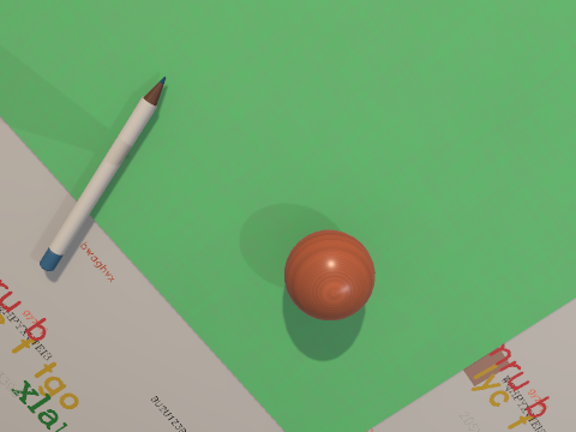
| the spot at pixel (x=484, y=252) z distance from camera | 28 cm |
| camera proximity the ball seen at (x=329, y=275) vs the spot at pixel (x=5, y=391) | The ball seen at (x=329, y=275) |
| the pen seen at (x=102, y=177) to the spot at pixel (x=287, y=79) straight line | 9 cm |
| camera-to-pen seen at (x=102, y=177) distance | 25 cm |
